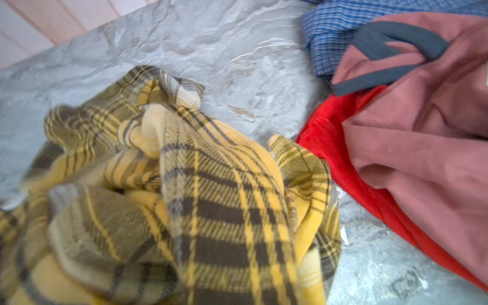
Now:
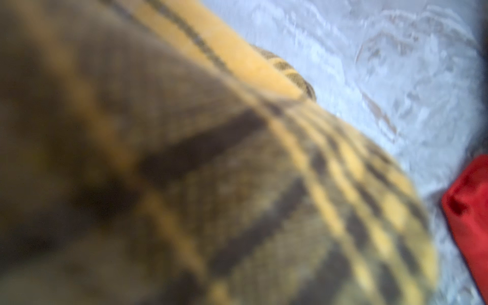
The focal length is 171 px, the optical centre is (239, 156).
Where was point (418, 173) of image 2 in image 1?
[274, 132]
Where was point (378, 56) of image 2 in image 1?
[233, 83]
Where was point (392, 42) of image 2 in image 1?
[239, 72]
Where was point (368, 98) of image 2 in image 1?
[231, 106]
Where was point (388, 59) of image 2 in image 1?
[239, 82]
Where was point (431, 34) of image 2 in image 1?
[264, 56]
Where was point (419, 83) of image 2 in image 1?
[263, 84]
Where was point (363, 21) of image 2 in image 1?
[220, 71]
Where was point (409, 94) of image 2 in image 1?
[257, 93]
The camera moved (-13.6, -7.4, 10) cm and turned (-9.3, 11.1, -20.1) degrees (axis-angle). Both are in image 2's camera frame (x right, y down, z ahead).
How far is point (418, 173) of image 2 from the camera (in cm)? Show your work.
Same point in image 1: (274, 132)
Lens distortion: small
With the camera's turn undone = (274, 132) rotated by (9.3, -11.1, 20.1) degrees = (253, 112)
Parallax in x = 253 - 418 = -165 px
Pixels from centre = 253 - 239 = 14 px
Depth = (focal length × move right - pixels from centre × move ahead) / parallax = (171 × (-13.6) - 14 × 10) / (-165) = (-2325.6 - 140) / (-165) = -2465.6 / (-165) = 14.9 cm
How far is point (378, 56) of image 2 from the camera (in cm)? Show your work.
Same point in image 1: (233, 83)
Lens distortion: small, but non-square pixels can throw off triangulation
Estimated depth ≈ 15.0 cm
